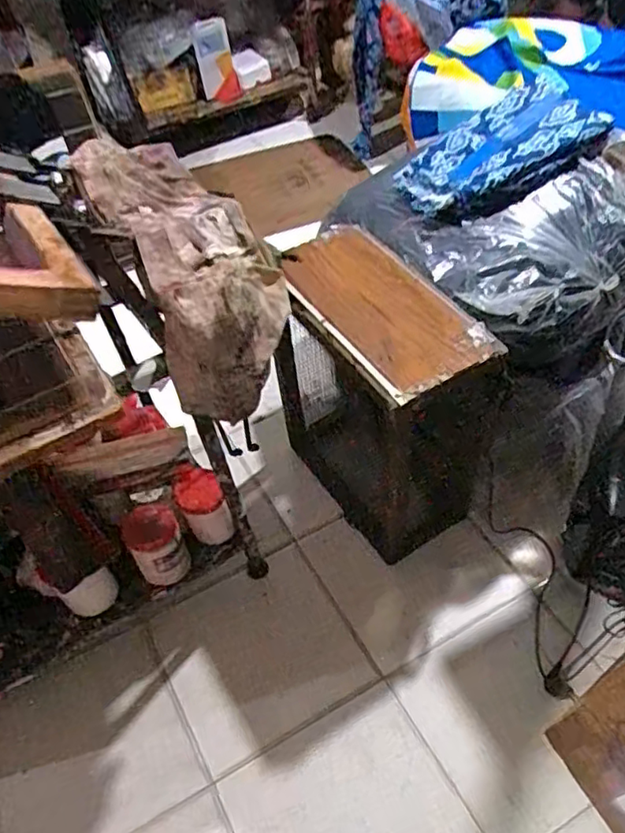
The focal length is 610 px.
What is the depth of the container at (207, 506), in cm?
127.0
